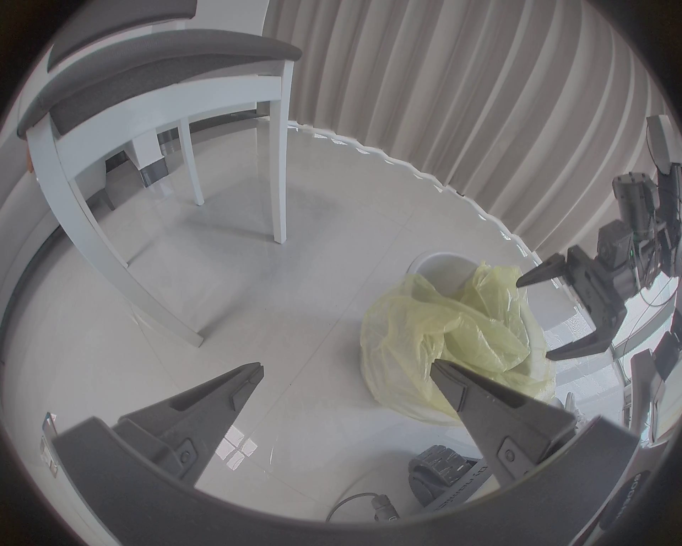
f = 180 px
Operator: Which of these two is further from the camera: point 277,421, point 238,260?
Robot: point 238,260
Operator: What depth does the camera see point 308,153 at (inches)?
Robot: 37.9 inches
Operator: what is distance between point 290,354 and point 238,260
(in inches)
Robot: 11.0 inches
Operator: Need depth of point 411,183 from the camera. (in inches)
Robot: 39.3 inches
